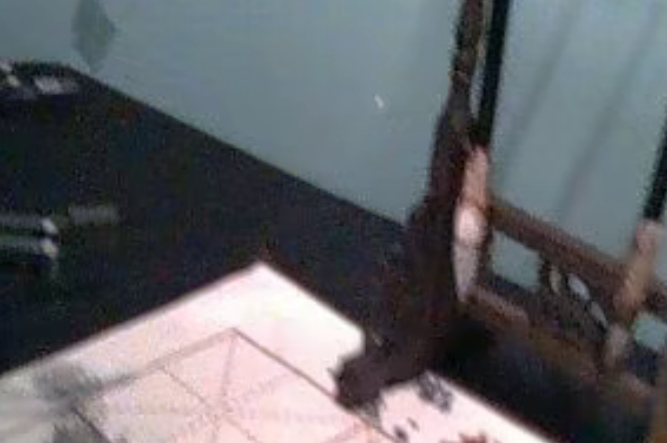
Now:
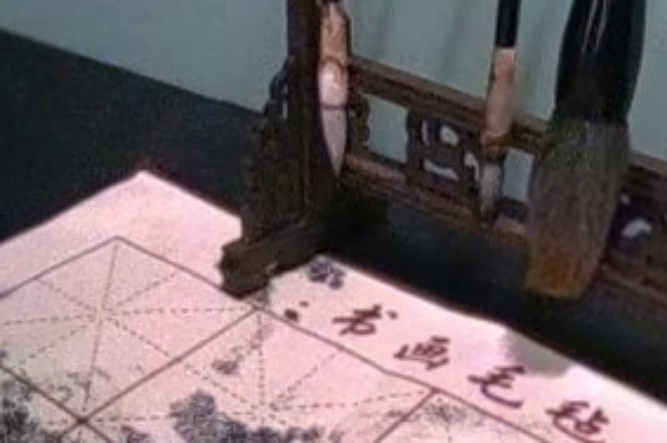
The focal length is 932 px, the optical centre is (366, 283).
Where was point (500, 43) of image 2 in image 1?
[649, 216]
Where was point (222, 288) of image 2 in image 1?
[335, 398]
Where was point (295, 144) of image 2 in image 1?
[424, 274]
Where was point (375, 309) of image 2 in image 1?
[483, 439]
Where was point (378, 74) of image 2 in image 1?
[515, 219]
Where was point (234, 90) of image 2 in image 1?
[355, 188]
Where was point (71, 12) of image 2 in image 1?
[201, 92]
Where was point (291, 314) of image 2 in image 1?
[400, 433]
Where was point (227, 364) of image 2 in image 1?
out of view
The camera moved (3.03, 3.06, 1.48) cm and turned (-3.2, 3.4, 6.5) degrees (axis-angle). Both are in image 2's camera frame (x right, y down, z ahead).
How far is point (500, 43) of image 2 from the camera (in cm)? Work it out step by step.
Match in image 1: (649, 216)
Lens distortion: small
With the camera's turn undone = (649, 216) rotated by (3.2, -3.4, -6.5) degrees = (579, 137)
Disparity in y = 137 − 43 = 94 px
Pixels from centre = 137 − 283 = -146 px
Depth = (focal length × move down − pixels from centre × move ahead) / disparity = (932 × 3.06 − (-146) × 1.48) / 94 = (2851.92 − (-216.08)) / 94 = 3068 / 94 = 32.6 cm
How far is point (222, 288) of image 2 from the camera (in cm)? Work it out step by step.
Match in image 1: (335, 398)
Lens distortion: small
With the camera's turn undone = (335, 398) rotated by (3.2, -3.4, -6.5) degrees = (290, 352)
Disparity in x = 290 − 222 = 68 px
Pixels from centre = 290 − 366 = -76 px
Depth = (focal length × move right − pixels from centre × move ahead) / disparity = (932 × 3.03 − (-76) × 1.48) / 68 = (2823.96 − (-112.48)) / 68 = 2936.44 / 68 = 43.2 cm
